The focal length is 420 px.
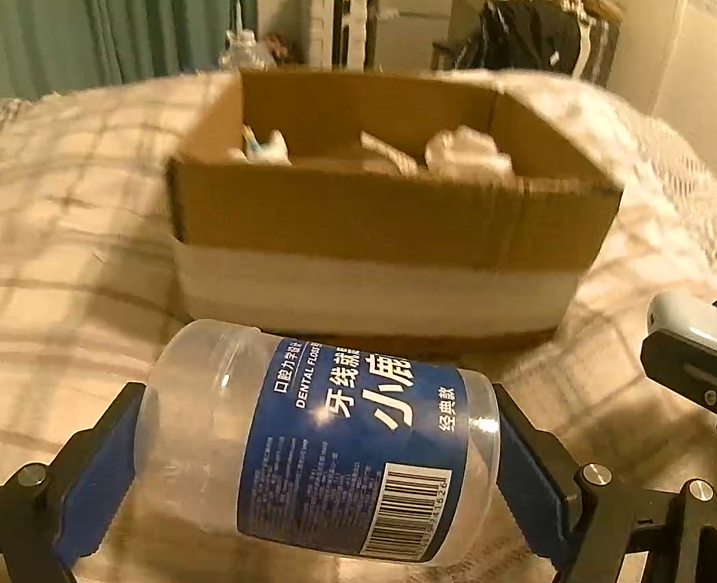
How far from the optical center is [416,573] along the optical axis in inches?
5.71

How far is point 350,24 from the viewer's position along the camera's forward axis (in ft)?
5.387

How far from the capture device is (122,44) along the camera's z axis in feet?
5.617

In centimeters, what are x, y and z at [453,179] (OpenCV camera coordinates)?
(3.8, -4.4, 16.0)

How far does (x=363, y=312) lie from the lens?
199 millimetres

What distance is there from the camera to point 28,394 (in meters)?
0.128

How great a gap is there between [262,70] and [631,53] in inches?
110.03

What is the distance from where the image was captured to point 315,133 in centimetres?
31.8

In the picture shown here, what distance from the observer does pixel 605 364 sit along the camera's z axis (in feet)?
0.640

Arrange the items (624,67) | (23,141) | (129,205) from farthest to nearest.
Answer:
(624,67) → (23,141) → (129,205)

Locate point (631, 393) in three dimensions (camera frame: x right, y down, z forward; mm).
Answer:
(136, 51, 173)

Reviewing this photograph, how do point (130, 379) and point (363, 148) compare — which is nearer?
point (130, 379)

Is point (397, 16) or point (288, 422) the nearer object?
point (288, 422)

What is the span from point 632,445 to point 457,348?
110mm

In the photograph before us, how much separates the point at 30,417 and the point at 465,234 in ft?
0.638

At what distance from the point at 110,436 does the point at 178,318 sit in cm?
13.6

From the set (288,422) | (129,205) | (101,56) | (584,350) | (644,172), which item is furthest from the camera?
(101,56)

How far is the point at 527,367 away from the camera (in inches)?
8.60

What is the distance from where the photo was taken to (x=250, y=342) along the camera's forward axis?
0.341 feet

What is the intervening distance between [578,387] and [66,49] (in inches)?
83.55

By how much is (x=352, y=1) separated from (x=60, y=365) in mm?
1935

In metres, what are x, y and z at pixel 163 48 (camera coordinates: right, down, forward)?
(-1.032, -1.322, 1.827)

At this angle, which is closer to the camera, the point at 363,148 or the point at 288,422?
the point at 288,422
